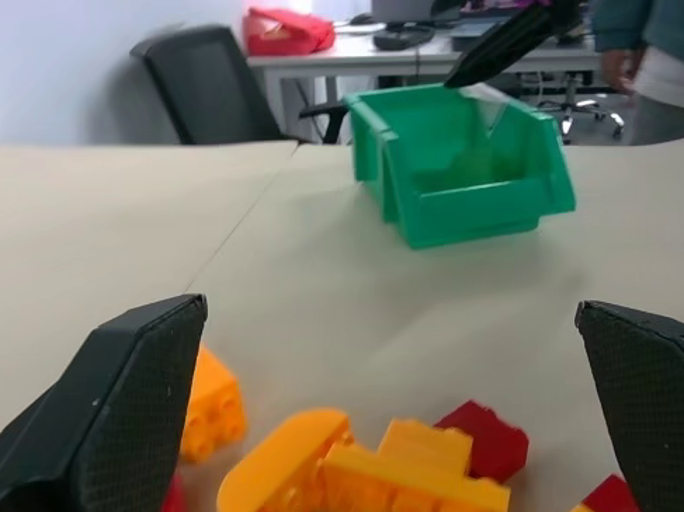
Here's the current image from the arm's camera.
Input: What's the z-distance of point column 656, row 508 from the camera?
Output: 7.4 centimetres
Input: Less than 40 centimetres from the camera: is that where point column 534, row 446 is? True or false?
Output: true
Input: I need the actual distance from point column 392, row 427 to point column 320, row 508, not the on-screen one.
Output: 4.4 centimetres
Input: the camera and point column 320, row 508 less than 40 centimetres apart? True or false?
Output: true
